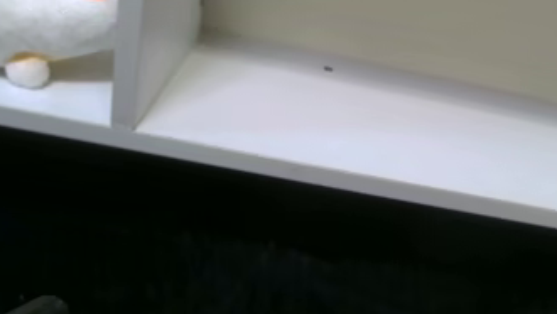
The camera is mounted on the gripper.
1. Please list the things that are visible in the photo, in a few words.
White shelf, vertical panel, partial white plush, small dark speck
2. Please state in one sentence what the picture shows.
The picture shows a nearly empty white shelf with part of a white, soft-looking object at the upper left and a dark area below.
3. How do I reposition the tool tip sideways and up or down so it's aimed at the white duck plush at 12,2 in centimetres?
Left 17 cm and up 1 cm.
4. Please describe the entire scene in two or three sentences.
The photo shows a white shelf with a vertical panel separating two sections. Part of a white plush object is visible in the left section, while the right section is empty apart from a small dark mark or speck. The area below the shelf is very dark.
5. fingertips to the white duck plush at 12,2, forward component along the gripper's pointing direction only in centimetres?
About 20 cm.
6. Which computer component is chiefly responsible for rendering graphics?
The graphics processing unit (GPU)
